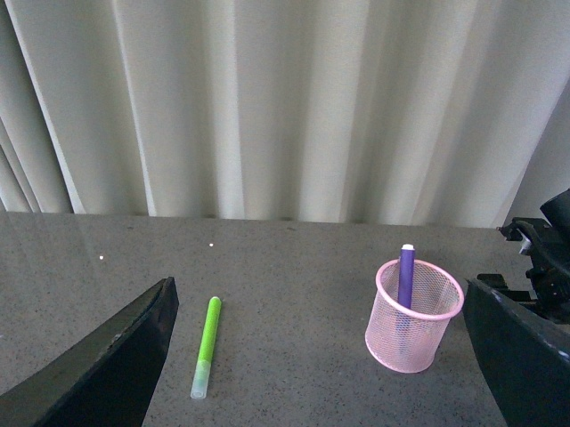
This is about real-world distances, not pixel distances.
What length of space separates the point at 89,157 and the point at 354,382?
53.5 centimetres

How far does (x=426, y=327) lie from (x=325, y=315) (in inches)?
5.65

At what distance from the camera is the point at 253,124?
55.1 cm

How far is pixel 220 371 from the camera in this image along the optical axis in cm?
38.3

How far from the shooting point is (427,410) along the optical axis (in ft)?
1.17

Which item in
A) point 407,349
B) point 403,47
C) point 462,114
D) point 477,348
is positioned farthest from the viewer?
point 462,114

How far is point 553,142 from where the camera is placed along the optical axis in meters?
0.60

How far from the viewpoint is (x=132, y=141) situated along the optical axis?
592mm

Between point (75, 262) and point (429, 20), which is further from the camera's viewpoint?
point (75, 262)

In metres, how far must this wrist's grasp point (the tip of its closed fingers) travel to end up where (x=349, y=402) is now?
0.31

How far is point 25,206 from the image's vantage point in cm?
64.5

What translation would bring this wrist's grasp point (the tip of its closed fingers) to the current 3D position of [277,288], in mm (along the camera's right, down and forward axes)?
(-20, 77, 400)

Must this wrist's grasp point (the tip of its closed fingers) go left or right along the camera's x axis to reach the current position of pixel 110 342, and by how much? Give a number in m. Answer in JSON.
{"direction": "left", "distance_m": 0.044}

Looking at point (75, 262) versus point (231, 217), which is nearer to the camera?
point (75, 262)

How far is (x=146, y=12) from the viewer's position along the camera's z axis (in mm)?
467

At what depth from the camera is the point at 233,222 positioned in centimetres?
64.9

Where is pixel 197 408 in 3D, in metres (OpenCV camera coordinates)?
(-0.086, 0.187, 0.347)

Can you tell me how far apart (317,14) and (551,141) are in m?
0.45

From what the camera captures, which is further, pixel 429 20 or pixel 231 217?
pixel 231 217

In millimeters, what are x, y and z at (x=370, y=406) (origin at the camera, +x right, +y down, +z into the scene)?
(86, 191, 357)

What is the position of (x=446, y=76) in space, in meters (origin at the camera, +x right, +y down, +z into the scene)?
(0.232, -0.204, 0.507)

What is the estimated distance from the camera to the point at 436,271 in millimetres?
398

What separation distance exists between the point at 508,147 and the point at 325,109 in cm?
31.5

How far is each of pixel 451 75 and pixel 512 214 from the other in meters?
0.34

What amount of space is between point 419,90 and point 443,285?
0.30 m

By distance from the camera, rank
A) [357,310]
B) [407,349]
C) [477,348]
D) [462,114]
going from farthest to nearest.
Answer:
[462,114], [357,310], [407,349], [477,348]

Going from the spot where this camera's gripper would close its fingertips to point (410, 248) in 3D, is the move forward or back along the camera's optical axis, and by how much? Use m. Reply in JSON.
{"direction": "forward", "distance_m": 0.289}
